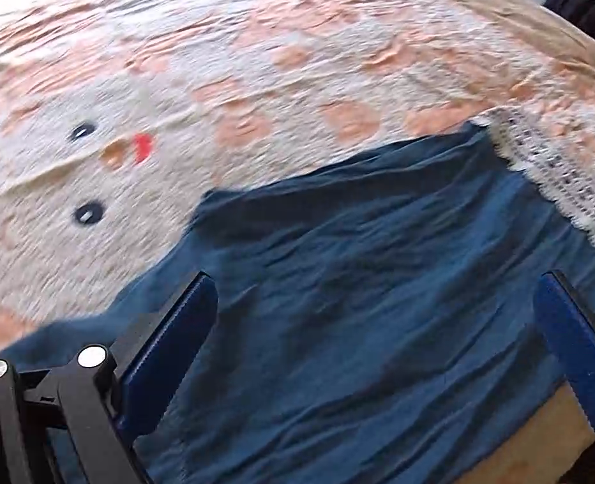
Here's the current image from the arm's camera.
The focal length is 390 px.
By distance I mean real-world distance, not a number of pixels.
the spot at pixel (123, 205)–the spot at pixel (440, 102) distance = 0.30 metres
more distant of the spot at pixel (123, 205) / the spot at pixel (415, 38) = The spot at pixel (415, 38)
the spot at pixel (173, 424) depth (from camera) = 0.18 metres
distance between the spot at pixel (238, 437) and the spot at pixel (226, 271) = 0.10 metres
